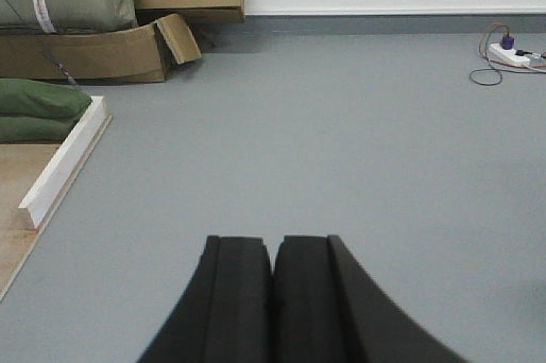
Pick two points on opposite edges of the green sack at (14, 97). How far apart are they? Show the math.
Actual size ≈ 12.7 cm
Edge pixels: (14, 114), (15, 79)
Size in the image = √((15 - 14)² + (114 - 79)²) = 35 px
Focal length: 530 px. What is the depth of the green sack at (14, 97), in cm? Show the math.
Distance from the camera = focal length · actual size / size in the image = 530 · 12.7 / 35 = 192.3 cm
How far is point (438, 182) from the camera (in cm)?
164.5
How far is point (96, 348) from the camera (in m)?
1.157
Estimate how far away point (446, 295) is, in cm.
126.5
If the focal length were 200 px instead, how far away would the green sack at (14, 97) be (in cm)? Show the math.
Distance from the camera = focal length · actual size / size in the image = 200 · 12.7 / 35 = 72.6 cm
